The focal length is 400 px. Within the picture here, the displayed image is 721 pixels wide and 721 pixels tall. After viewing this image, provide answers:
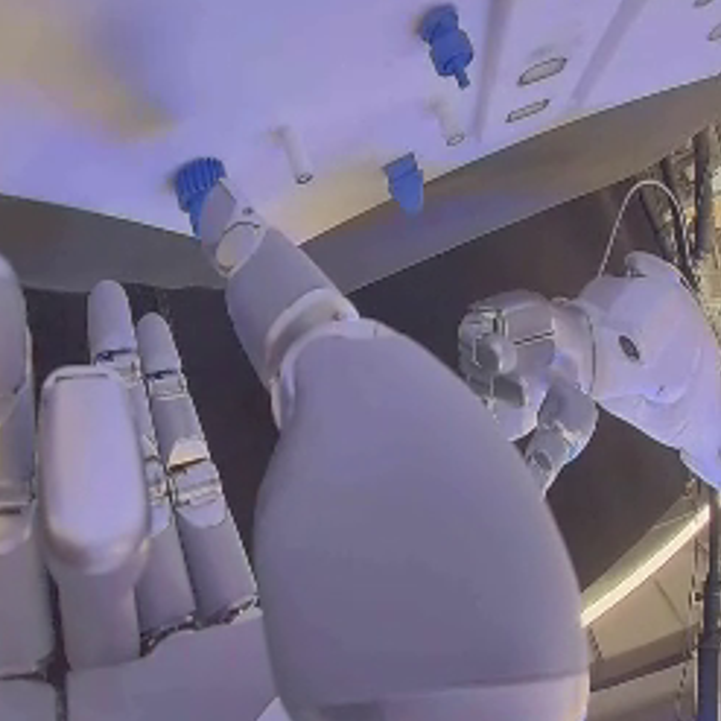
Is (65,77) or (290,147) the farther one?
(290,147)

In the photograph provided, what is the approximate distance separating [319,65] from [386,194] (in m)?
0.166

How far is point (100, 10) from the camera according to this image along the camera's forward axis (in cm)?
6.2

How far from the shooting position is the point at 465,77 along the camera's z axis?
4.85 inches

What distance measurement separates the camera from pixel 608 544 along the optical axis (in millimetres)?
1274

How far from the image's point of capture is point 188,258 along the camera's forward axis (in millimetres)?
243

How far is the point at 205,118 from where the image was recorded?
0.120 m

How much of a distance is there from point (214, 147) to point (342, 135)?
64 millimetres

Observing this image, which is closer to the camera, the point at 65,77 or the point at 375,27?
the point at 65,77

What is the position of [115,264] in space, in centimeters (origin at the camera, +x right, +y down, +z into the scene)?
(-14.0, -4.7, 19.5)

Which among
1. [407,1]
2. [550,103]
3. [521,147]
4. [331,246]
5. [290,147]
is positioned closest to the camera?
[407,1]

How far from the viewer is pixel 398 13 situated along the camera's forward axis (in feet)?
0.362

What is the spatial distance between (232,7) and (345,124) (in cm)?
9.0

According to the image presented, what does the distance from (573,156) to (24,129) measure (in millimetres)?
425

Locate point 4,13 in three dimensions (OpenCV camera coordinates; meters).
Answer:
(-0.068, -0.061, 0.046)

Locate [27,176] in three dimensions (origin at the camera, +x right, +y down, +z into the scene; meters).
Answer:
(-0.107, -0.053, 0.094)

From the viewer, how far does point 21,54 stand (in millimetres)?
57

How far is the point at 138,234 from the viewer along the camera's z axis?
0.583ft

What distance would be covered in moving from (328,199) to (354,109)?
0.097 m

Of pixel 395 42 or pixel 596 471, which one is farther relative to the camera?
pixel 596 471

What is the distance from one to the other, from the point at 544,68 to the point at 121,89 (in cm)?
17.3

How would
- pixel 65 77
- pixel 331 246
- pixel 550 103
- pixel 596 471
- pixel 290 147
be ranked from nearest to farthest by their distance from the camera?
pixel 65 77
pixel 290 147
pixel 550 103
pixel 331 246
pixel 596 471

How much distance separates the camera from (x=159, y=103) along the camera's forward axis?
0.332 ft
